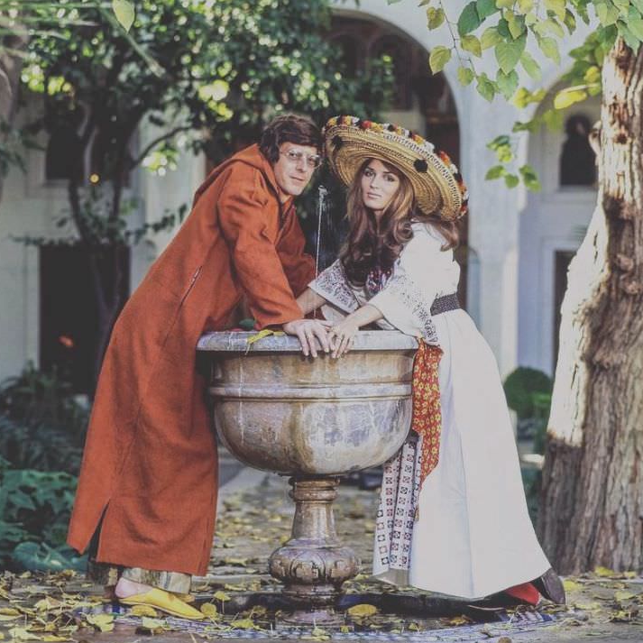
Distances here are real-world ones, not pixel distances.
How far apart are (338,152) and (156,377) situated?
0.97 metres

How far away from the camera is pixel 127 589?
15.1 ft

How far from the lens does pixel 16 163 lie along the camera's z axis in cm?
835

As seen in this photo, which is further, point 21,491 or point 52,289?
point 52,289

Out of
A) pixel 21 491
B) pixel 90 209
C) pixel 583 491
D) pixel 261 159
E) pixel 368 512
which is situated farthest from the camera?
pixel 90 209

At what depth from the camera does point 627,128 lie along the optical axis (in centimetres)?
589

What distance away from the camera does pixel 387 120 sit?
47.2 feet

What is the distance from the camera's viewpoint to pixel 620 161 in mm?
5928

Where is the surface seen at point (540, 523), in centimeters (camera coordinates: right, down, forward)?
(97, 89, 627)

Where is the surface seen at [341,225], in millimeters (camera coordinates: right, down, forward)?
(71, -345, 5081)

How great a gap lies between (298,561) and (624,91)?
8.34 ft

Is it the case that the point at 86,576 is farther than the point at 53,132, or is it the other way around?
the point at 53,132

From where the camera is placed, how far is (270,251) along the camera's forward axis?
4.49 meters

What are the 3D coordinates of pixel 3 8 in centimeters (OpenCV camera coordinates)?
(-39, -39, 175)

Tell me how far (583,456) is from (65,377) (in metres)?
8.86

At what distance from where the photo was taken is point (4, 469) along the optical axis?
7.84 meters

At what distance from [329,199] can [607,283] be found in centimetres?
142

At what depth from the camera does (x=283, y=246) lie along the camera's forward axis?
196 inches

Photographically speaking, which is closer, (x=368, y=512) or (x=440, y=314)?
(x=440, y=314)

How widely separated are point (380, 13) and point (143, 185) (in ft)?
9.09

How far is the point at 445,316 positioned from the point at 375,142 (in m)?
0.64

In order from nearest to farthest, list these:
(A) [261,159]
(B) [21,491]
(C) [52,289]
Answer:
(A) [261,159] → (B) [21,491] → (C) [52,289]

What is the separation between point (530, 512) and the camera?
829cm
